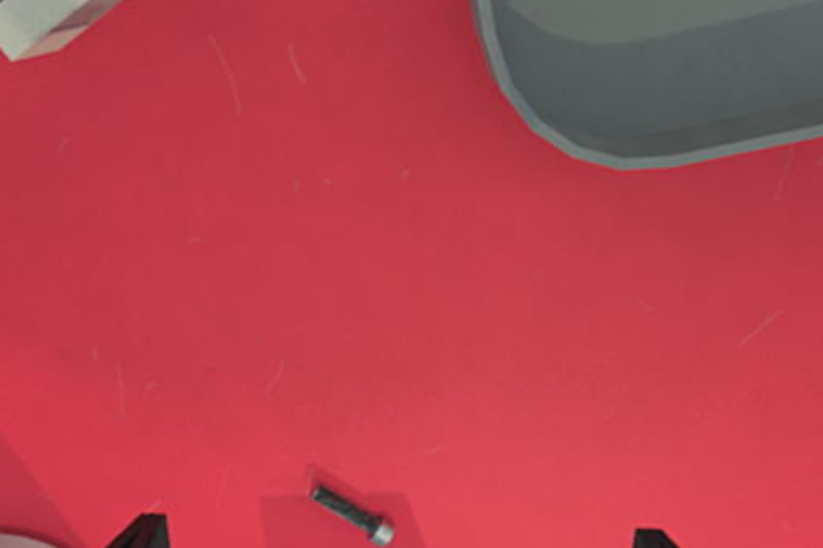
left/right distance from the fingertips to the bolt
Answer in metres. Answer: Left by 0.015 m.
left/right distance from the fingertips to the spot at pixel (432, 524)
Answer in metres. Answer: Right by 0.011 m.
left/right distance from the fingertips to the spot at pixel (546, 503)
Answer in metres. Answer: Right by 0.049 m.
How far ahead of the fingertips is the bolt, measured along the gripper's pointing direction (metres)? Answer: Around 0.087 m.
What forward distance along the tool axis separates the fingertips from the spot at pixel (546, 503) (metres)? Answer: Around 0.094 m.
camera to the spot at pixel (432, 524) distance pls
Answer in metres. Answer: Around 0.263 m.
